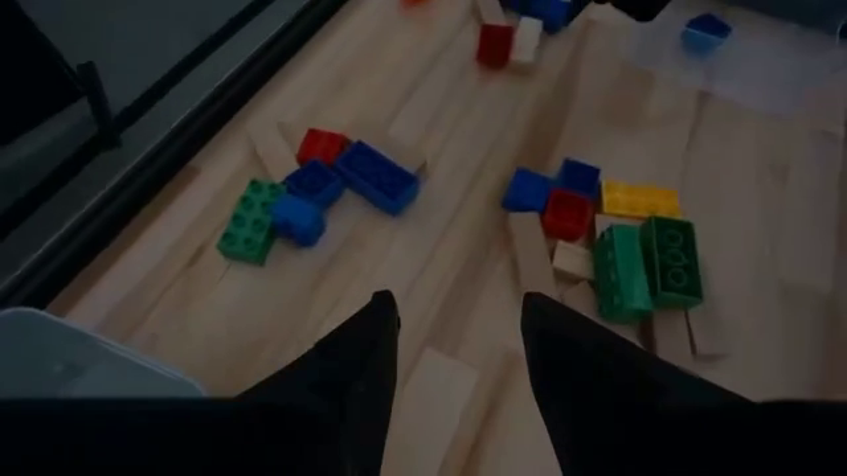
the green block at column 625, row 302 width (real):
3cm.
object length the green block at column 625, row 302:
7cm.
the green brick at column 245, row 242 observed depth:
31cm.
